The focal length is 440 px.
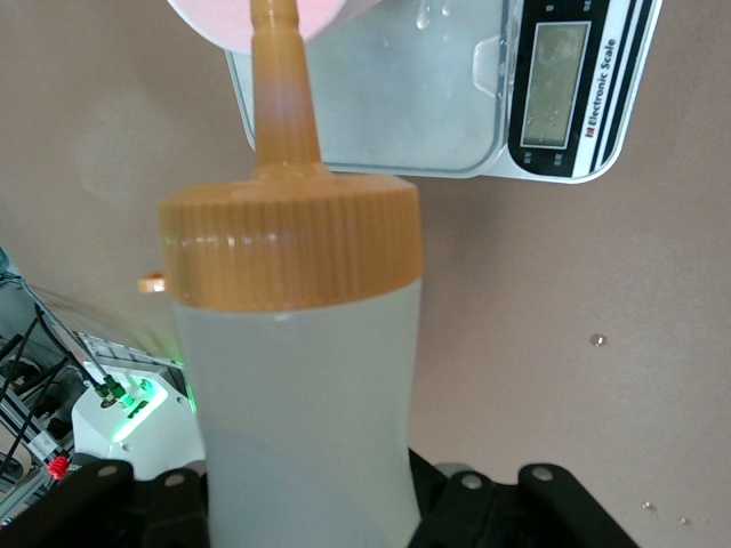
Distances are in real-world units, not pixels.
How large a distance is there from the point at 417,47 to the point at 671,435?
1.053 ft

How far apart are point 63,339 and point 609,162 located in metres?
0.73

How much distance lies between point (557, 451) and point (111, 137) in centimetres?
45.8

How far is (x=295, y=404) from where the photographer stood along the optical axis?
0.08m

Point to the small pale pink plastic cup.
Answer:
[307,13]

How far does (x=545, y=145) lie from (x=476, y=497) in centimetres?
17.4

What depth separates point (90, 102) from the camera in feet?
1.13

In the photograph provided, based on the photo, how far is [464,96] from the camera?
20.4cm

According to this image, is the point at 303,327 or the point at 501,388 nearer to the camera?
the point at 303,327

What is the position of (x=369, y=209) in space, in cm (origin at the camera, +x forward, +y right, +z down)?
(7.6, 0.0, -1.1)

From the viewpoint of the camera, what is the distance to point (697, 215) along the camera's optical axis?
22.9 cm

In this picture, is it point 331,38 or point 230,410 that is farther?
point 331,38

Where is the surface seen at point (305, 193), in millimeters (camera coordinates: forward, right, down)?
(72, -10, -13)

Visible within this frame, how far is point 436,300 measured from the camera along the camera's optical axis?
1.081 ft

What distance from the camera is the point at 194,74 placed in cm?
29.5

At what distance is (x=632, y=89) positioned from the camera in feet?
0.63

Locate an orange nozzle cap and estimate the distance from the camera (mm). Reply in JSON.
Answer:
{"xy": [292, 246], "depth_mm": 71}

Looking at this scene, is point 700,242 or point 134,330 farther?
point 134,330

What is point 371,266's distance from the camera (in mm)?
78
